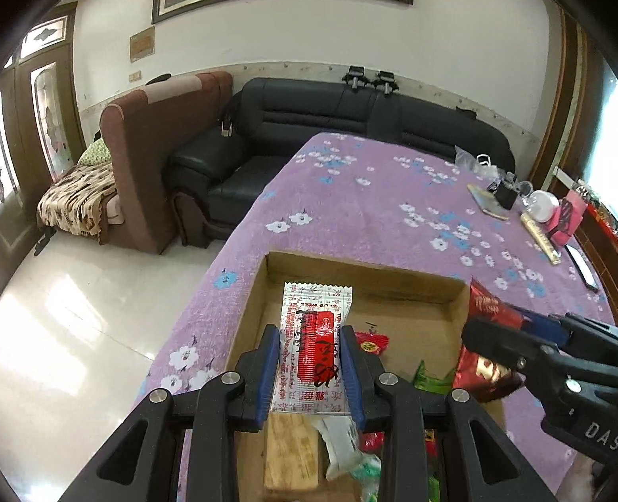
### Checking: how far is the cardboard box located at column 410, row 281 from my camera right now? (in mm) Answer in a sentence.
The camera is separated from the cardboard box located at column 410, row 281 by 216 mm.

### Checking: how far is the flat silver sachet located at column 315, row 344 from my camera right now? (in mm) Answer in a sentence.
The camera is separated from the flat silver sachet located at column 315, row 344 by 112 mm.

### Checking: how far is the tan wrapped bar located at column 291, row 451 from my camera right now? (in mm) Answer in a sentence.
The camera is separated from the tan wrapped bar located at column 291, row 451 by 117 mm.

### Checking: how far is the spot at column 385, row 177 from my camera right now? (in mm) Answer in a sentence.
The camera is separated from the spot at column 385, row 177 by 442 mm.

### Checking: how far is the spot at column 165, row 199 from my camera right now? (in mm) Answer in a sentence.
The camera is separated from the spot at column 165, row 199 by 1135 mm.

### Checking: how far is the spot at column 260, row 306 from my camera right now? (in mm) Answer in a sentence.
The camera is separated from the spot at column 260, row 306 by 200 mm.

